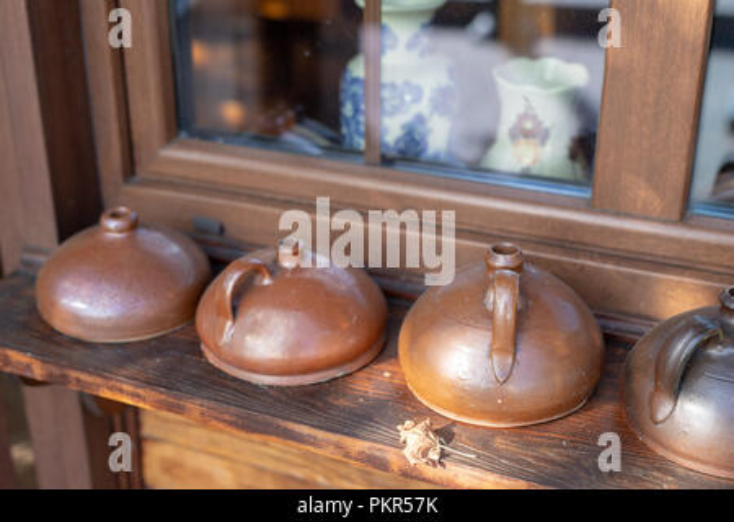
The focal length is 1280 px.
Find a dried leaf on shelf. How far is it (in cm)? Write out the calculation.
Position in the image: (420, 442)
Opposite edges: (405, 421), (434, 465)
Apparent size = sqrt((434 - 405)^2 + (465 - 421)^2) = 53 px
Real size: about 6.4 cm
Distance from the camera = focal length * real size / apparent size = 1280 * 6.4 / 53 = 154.6 cm
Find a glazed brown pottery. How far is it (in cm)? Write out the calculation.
Position in the image: (501, 345)
Opposite edges: (400, 341), (602, 348)
Apparent size = sqrt((602 - 400)^2 + (348 - 341)^2) = 202 px
Real size: about 24.6 cm
Distance from the camera = focal length * real size / apparent size = 1280 * 24.6 / 202 = 155.9 cm
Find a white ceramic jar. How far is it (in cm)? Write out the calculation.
Position in the image: (539, 119)
Opposite edges: (537, 175), (540, 59)
Apparent size = sqrt((540 - 537)^2 + (175 - 59)^2) = 116 px
Real size: about 16.5 cm
Distance from the camera = focal length * real size / apparent size = 1280 * 16.5 / 116 = 182.1 cm
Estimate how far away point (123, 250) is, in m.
1.77
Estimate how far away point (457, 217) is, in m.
1.79
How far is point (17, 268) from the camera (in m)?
2.04
